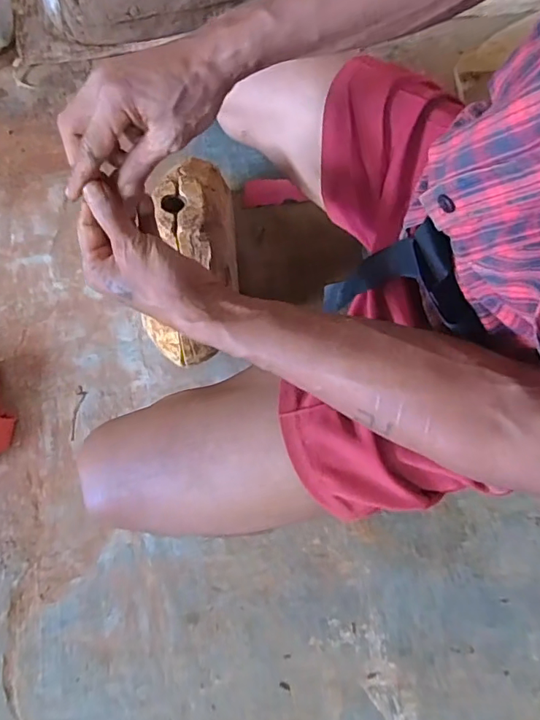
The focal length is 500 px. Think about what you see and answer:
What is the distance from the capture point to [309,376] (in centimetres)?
36.5

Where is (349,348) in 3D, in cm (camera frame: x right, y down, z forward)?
(5.4, -1.3, 36.1)

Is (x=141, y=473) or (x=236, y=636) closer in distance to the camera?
(x=141, y=473)

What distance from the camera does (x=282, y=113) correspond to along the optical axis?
0.552m

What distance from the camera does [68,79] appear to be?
78.8cm

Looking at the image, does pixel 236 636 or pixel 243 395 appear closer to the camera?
pixel 243 395

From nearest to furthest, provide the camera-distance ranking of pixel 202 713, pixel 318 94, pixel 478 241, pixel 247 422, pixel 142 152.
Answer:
pixel 478 241
pixel 142 152
pixel 247 422
pixel 318 94
pixel 202 713

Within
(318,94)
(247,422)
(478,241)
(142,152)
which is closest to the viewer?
(478,241)

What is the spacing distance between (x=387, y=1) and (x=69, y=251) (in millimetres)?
595

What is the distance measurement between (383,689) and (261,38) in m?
0.715

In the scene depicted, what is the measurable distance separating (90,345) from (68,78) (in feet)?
1.600

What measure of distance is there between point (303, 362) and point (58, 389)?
483 millimetres

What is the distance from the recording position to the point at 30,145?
0.766 m

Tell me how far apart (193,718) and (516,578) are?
16.92 inches

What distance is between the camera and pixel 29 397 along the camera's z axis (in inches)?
27.78

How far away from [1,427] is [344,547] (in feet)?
1.596

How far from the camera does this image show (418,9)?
322 mm

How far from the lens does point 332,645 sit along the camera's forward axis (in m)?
0.686

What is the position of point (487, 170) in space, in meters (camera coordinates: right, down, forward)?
(0.112, -0.101, 0.258)

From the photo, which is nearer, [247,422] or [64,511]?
[247,422]

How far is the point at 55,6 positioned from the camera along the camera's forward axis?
2.623 ft

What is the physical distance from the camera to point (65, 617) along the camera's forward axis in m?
0.671

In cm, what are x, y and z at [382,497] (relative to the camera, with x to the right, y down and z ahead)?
(9.3, 11.0, 46.7)
